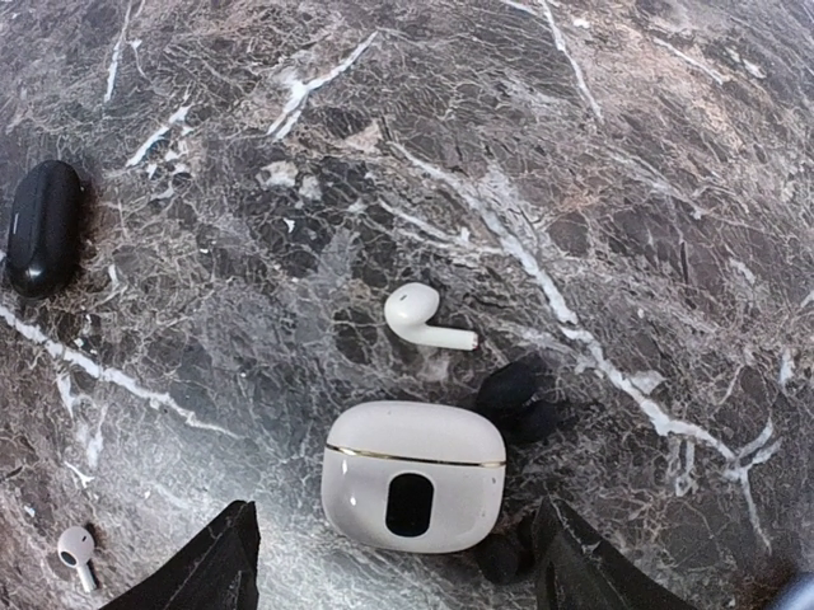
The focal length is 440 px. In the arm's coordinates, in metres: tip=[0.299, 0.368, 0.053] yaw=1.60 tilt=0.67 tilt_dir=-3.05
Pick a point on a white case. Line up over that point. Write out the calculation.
White case: at (413, 470)
Going straight down, the gripper lands at: (399, 510)
Gap right in the picture ≈ 0.004 m
Gap up in the picture ≈ 0.012 m
Picture right, in the arm's axes = (cos(yaw), sin(yaw)) = (cos(1.60), sin(1.60)) = (-0.029, 1.000)
Picture up, in the arm's axes = (-sin(yaw), cos(yaw)) = (-1.000, -0.029)
Move = gap right · picture right + gap up · picture up = 0.004 · (-0.029, 1.000) + 0.012 · (-1.000, -0.029) = (-0.012, 0.004) m
Target = tip + move = (0.299, 0.368) + (-0.012, 0.004) = (0.287, 0.372) m
Length of the move = √((-0.012)² + 0.004²) = 0.013 m
Lined up already (within 0.02 m)? 0.013 < 0.02, so yes
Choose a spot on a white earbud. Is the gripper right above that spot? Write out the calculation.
White earbud: at (411, 305)
Going straight down, the gripper lands at: (399, 510)
Gap right in the picture ≈ 0.004 m
Gap up in the picture ≈ 0.060 m
Picture right, in the arm's axes = (cos(yaw), sin(yaw)) = (cos(1.60), sin(1.60)) = (-0.029, 1.000)
Picture up, in the arm's axes = (-sin(yaw), cos(yaw)) = (-1.000, -0.029)
Move = gap right · picture right + gap up · picture up = 0.004 · (-0.029, 1.000) + 0.060 · (-1.000, -0.029) = (-0.060, 0.002) m
Target = tip + move = (0.299, 0.368) + (-0.060, 0.002) = (0.239, 0.370) m
Length of the move = √((-0.060)² + 0.002²) = 0.060 m
Lined up (within 0.02 m)? 0.060 ≥ 0.02, so no
